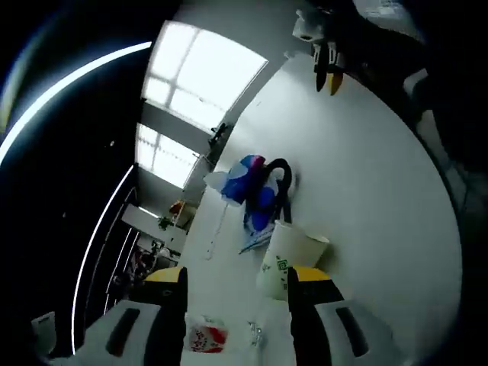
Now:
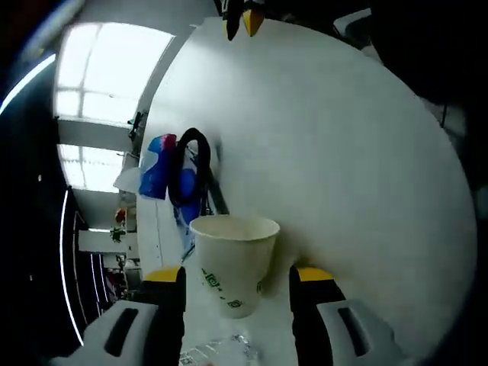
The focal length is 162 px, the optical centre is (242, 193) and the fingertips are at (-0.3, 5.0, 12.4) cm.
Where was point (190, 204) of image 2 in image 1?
[262, 215]
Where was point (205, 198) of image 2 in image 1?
[278, 212]
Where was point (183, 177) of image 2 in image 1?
[263, 193]
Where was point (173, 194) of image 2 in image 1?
[250, 203]
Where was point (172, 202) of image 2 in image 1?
[246, 209]
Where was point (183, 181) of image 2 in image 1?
[262, 195]
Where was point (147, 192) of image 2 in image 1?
[229, 194]
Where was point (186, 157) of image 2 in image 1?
[270, 179]
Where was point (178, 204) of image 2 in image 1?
[249, 213]
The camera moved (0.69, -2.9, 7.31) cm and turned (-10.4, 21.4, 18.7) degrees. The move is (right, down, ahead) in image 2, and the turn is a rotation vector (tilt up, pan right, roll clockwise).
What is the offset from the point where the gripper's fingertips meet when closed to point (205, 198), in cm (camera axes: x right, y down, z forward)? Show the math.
In image 1: (278, 212)
Lens distortion: small
Corrected for the turn = (278, 212) rotated by (10.4, -21.4, -18.7) degrees = (217, 180)
Shift in y = 180 - 198 = -18 px
Pixels from centre = 180 - 193 = -13 px
Depth = (focal length * move down - pixels from centre * move ahead) / shift = (162 * (-2.9) - (-13) * 7.31) / (-18) = (-469.8 - (-95.03)) / (-18) = -374.77 / (-18) = 20.8 cm
Right of the camera ~ -4.9 cm
Down from the camera ~ 0.7 cm
Offset = (right, down, depth) - fingertips = (-4.9, 0.7, 20.8) - (-0.3, 5.0, 12.4) = (-4.6, -4.3, 8.4) cm
Would closing now pinch that exact spot? no
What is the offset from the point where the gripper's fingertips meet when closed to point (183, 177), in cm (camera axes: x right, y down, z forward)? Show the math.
In image 1: (263, 193)
Lens distortion: too large to triangulate
Depth by eye ~ 27.7 cm
Right of the camera ~ -10.7 cm
Down from the camera ~ -2.9 cm
Offset = (right, down, depth) - fingertips = (-10.7, -2.9, 27.7) - (-0.3, 5.0, 12.4) = (-10.4, -7.9, 15.3) cm
Would closing now pinch that exact spot? no
